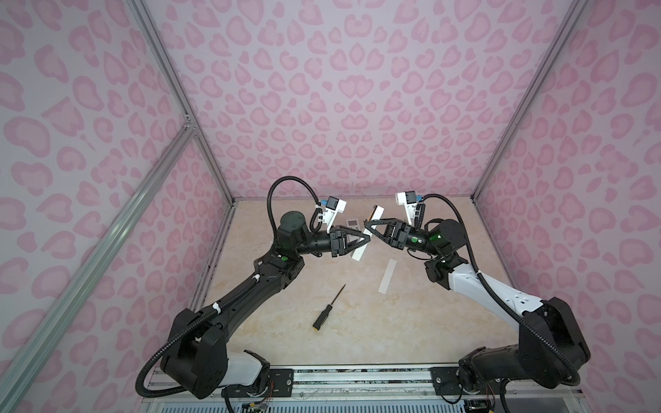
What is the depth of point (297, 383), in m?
0.762
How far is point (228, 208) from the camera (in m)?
1.246
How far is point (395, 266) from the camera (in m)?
0.992
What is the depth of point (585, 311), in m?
0.732
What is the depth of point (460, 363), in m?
0.688
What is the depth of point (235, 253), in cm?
103.9
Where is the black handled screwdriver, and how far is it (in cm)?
(323, 317), 85.4 cm
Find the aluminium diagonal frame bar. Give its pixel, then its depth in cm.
(163, 164), 77.5 cm
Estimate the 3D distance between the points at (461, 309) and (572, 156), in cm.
58.4
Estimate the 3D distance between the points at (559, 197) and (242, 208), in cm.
121.8
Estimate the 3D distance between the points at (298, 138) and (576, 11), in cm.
90.8
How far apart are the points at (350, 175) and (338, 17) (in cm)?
57.2
